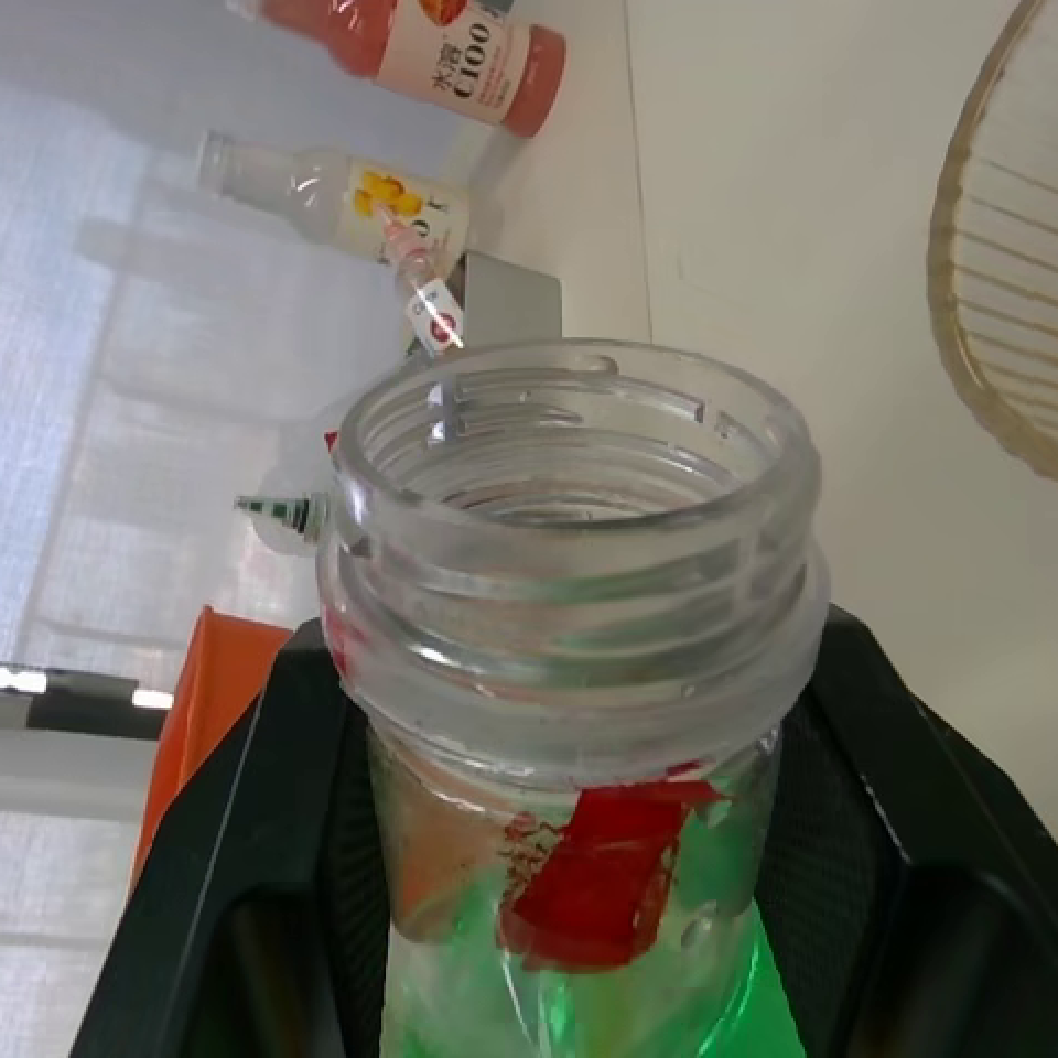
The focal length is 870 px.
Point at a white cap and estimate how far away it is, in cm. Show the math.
Pixel: (252, 175)
Endpoints: (200, 159), (291, 185)
Apparent span = sqrt((291 - 200)**2 + (185 - 159)**2) = 95 px
Actual span ~ 5.8 cm
Depth = focal length * actual span / apparent span = 870 * 5.8 / 95 = 53.1 cm
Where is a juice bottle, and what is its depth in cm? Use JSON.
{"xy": [452, 54], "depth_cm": 49.4}
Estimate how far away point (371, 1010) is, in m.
0.07
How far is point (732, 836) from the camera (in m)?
0.07
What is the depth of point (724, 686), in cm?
6.0
